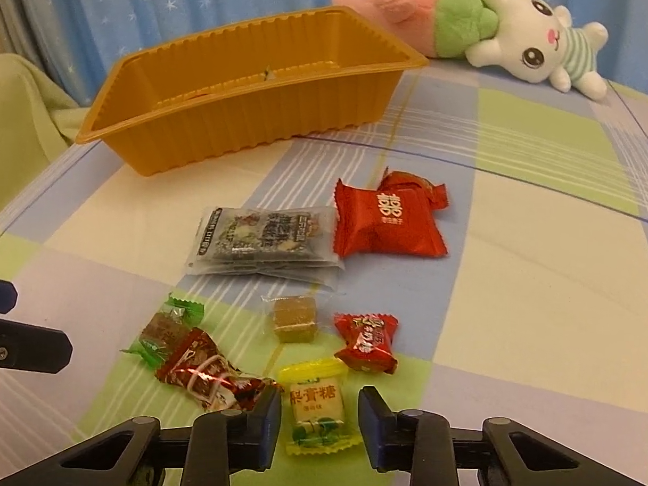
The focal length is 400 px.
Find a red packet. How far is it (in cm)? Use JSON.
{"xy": [391, 221], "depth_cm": 21.1}
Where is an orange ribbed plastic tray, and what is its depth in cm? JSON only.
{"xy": [226, 72], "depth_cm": 39.1}
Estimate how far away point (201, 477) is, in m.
0.066
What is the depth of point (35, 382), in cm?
18.6
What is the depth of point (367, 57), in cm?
33.3
